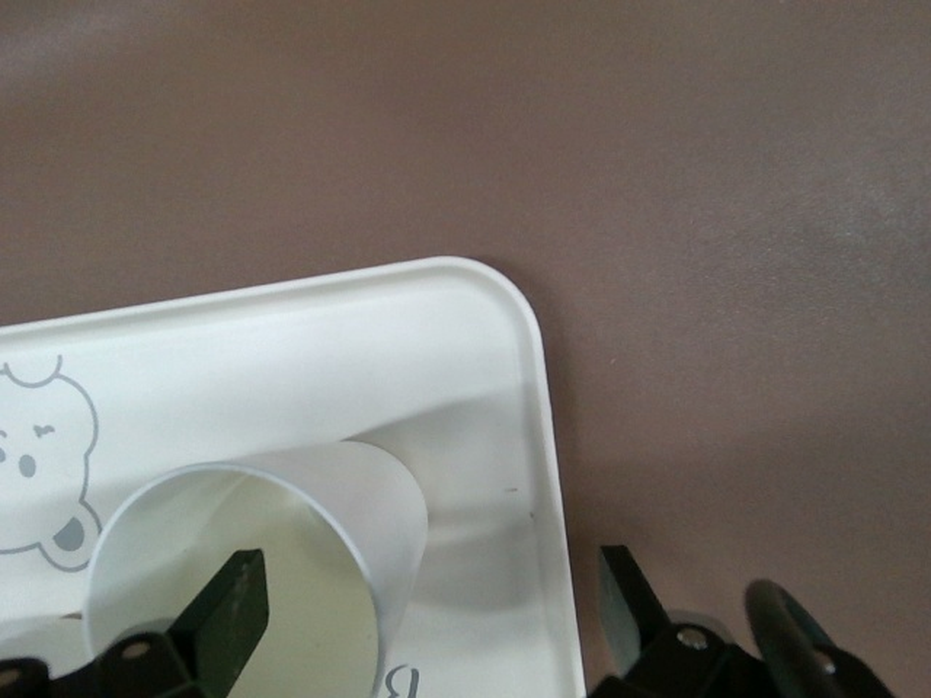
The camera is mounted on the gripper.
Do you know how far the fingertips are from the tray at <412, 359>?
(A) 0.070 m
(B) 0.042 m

(A)

